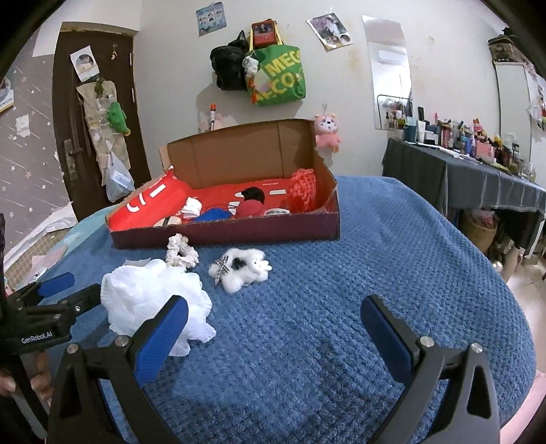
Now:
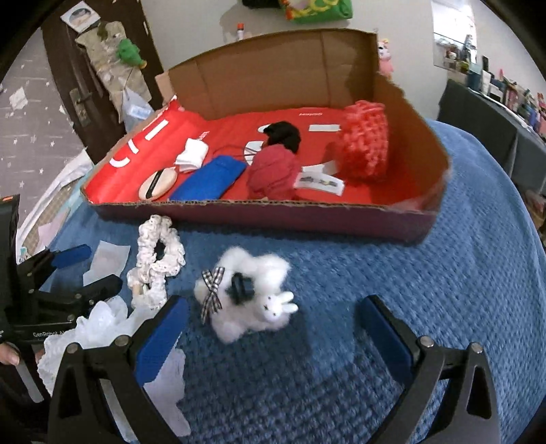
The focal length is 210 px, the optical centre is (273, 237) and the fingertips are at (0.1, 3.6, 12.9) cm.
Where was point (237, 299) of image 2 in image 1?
[237, 267]
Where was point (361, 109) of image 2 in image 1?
[299, 174]
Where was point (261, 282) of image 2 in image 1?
[250, 258]
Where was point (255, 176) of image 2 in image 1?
[241, 213]
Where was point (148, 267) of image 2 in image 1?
[176, 259]
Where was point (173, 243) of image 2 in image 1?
[191, 250]
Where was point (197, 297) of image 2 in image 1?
[211, 274]
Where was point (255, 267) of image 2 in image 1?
[245, 253]
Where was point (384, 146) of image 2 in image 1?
[313, 192]
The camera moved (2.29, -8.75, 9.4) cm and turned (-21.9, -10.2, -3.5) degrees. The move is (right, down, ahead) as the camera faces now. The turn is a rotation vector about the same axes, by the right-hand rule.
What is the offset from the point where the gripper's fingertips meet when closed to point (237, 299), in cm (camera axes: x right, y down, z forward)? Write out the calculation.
Match in image 1: (237, 267)
Lens distortion: small
Without the rotation = (237, 267) rotated by (21.9, 10.2, 3.5) degrees = (276, 184)
Disparity in y = 184 - 299 = -115 px
Pixels from centre = 184 - 237 = -53 px
Depth = (focal length × move down - pixels from centre × move ahead) / disparity = (210 × (-8.75) - (-53) × 9.4) / (-115) = (-1837.5 - (-498.2)) / (-115) = -1339.3 / (-115) = 11.6 cm
Right of the camera ≈ -2.1 cm
Down from the camera ≈ 3.6 cm
From the fingertips = (right, down, depth) - fingertips = (-2.1, 3.6, 11.6) - (0.1, 3.6, 12.9) = (-2.2, 0.0, -1.3) cm
Between the fingers? maybe
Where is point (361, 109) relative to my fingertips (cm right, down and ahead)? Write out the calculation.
Match in image 1: (299, 174)
Lens distortion: too large to triangulate
Depth by eye ≈ 13.9 cm
Right of the camera ≈ 7.3 cm
Down from the camera ≈ -10.6 cm
From the fingertips = (right, down, depth) - fingertips = (7.3, -10.6, 13.9) - (0.1, 3.6, 12.9) = (7.2, -14.2, 1.0) cm
Between the fingers? no
